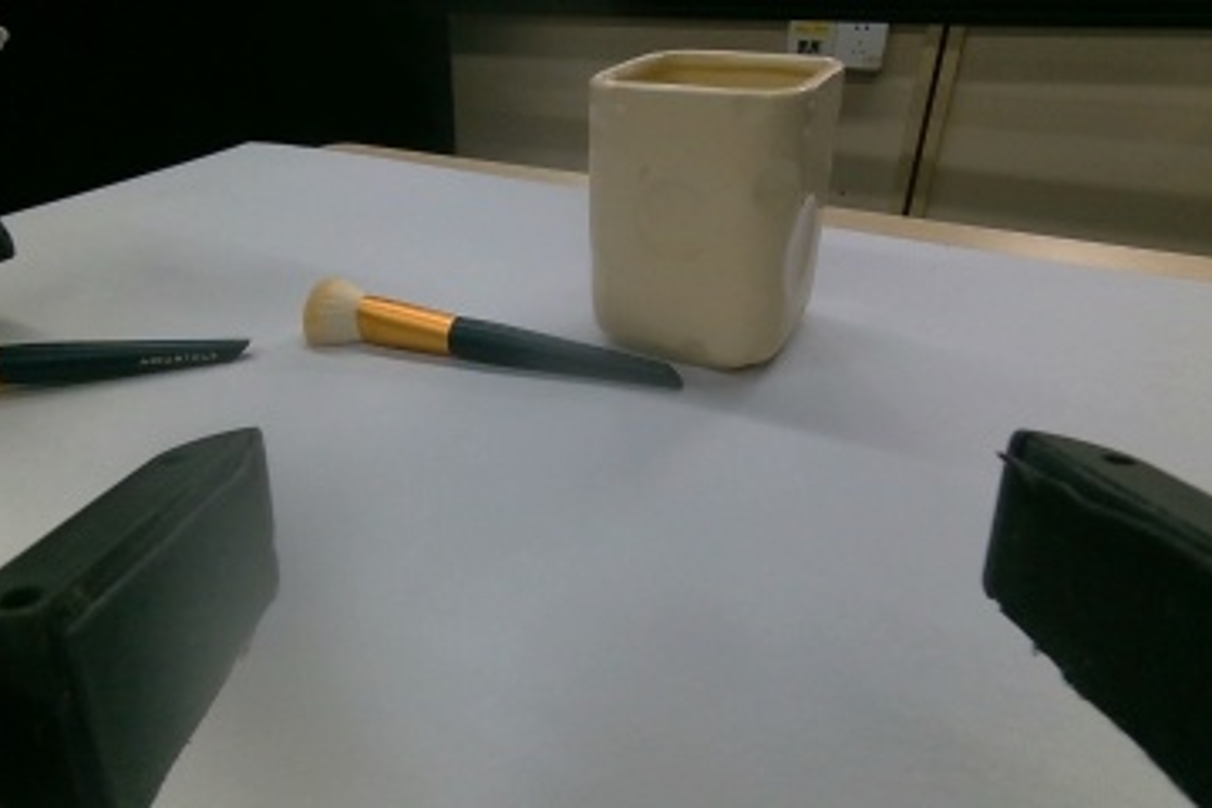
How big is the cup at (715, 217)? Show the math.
Actual span ~ 13.5 cm
Opposite edges: (715, 52), (715, 365)
Span in the image = 365 - 52 = 313 px
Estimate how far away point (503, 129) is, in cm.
174.0
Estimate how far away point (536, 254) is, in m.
0.41
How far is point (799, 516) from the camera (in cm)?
22.6
